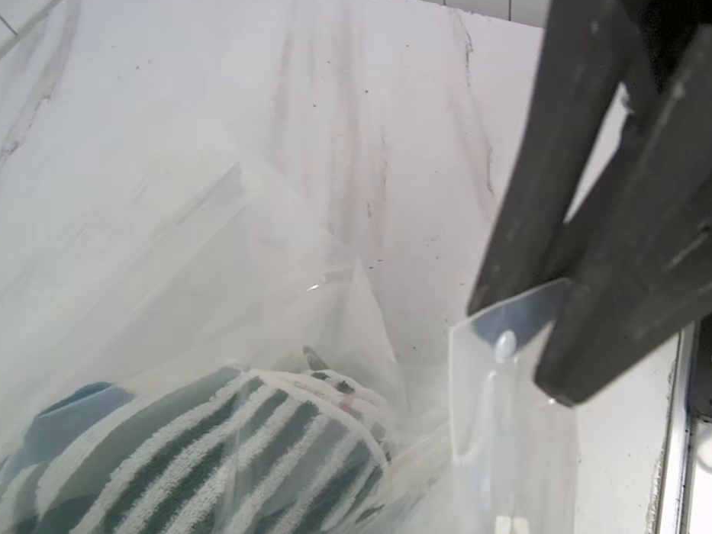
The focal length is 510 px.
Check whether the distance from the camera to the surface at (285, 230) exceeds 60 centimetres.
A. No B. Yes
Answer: A.
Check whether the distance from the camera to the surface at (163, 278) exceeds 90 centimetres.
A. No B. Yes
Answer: A.
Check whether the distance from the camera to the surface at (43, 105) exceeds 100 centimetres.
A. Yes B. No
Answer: B.
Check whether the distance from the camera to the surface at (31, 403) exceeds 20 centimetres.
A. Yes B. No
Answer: A.
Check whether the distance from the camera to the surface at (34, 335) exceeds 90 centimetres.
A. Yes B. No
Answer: B.
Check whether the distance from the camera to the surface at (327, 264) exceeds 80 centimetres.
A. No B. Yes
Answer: A.
